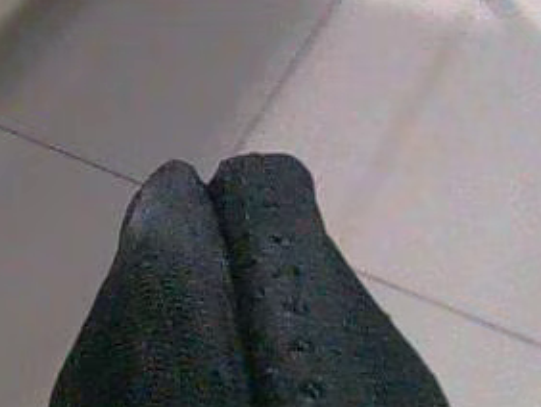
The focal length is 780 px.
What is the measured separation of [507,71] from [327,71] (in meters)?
0.222

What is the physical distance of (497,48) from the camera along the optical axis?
1039 mm

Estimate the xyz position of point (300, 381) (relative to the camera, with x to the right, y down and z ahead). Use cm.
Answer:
(0.2, 1.4, 6.3)

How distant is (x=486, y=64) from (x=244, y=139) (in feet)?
1.049

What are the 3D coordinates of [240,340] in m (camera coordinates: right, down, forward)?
(-0.003, 0.011, 0.067)

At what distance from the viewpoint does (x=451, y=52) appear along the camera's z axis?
104.5 centimetres

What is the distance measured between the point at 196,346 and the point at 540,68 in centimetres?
102.8

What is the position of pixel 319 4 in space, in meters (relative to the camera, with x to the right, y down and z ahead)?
(0.069, -0.285, 1.124)

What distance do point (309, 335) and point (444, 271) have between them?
0.851 m

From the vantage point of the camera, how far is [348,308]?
70mm

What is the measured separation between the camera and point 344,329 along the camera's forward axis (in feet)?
0.223

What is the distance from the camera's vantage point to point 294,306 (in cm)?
6.9

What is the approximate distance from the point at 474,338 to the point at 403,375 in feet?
2.683

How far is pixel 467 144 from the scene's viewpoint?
3.193 feet

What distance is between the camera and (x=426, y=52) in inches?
41.36

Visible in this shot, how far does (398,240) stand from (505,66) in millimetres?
283

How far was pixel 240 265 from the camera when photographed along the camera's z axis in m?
0.074

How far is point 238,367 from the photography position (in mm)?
64
